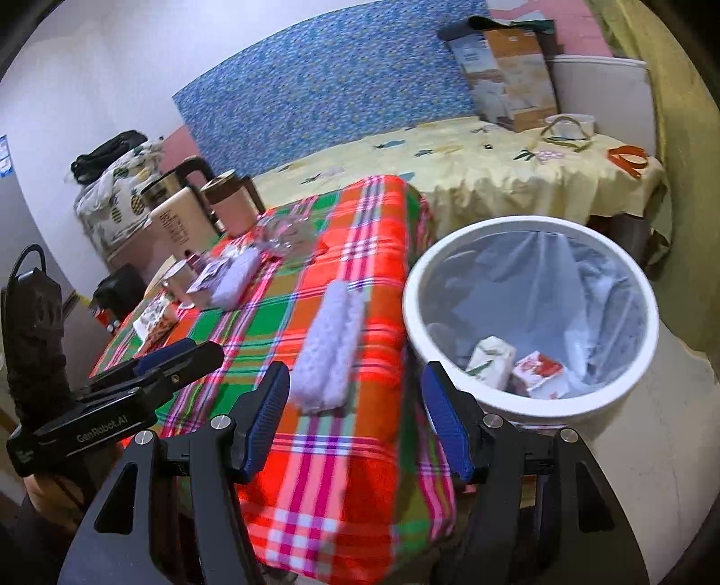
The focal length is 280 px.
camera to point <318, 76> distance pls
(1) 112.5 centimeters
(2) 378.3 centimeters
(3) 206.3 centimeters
1
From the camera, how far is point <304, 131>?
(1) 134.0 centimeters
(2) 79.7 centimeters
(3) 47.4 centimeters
1
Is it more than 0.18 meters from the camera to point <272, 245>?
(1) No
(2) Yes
2
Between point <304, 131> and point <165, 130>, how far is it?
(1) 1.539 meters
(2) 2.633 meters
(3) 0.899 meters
3
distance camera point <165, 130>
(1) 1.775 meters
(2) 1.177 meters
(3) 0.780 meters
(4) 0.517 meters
2
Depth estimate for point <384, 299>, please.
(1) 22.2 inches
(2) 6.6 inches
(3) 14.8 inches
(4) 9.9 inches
4
